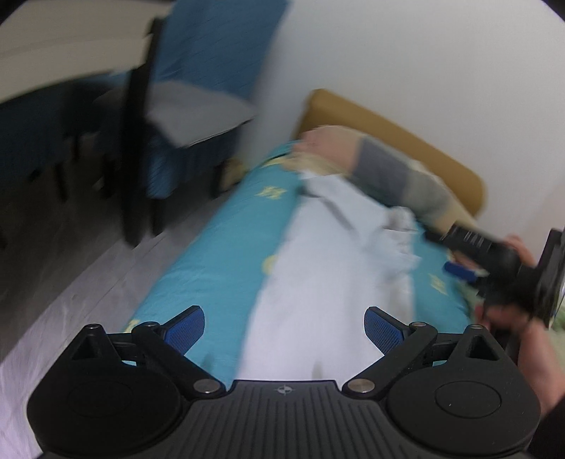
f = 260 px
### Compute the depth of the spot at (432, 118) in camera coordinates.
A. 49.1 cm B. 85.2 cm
B

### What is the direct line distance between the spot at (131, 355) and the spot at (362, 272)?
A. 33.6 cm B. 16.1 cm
A

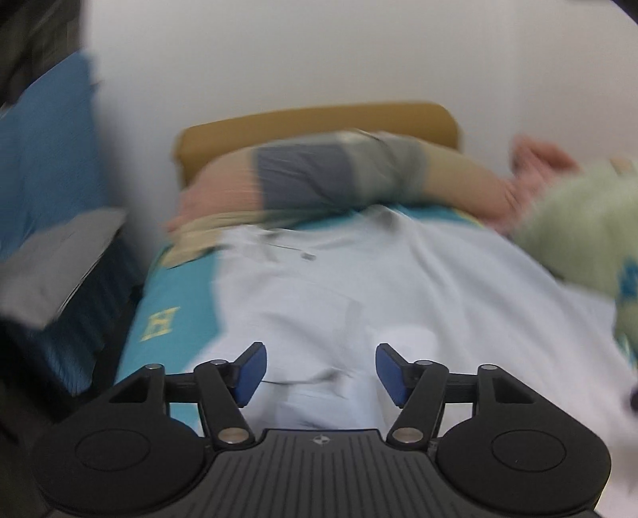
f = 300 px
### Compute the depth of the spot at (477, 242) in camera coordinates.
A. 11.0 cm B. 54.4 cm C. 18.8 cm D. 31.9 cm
D

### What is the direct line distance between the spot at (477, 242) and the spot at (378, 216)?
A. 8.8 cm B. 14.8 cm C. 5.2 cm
B

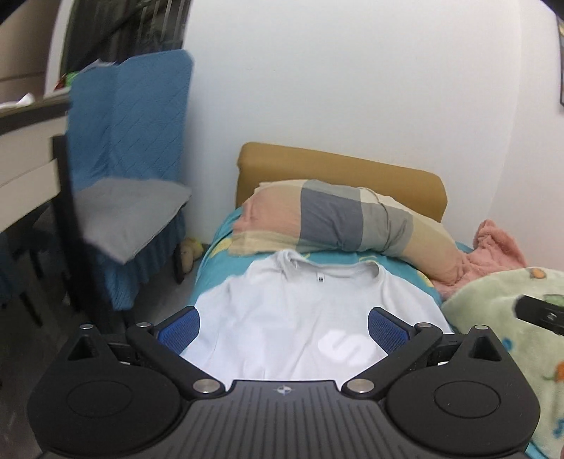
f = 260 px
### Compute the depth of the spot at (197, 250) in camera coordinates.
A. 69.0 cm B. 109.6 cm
B

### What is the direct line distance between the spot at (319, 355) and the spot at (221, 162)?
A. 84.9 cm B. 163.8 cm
A

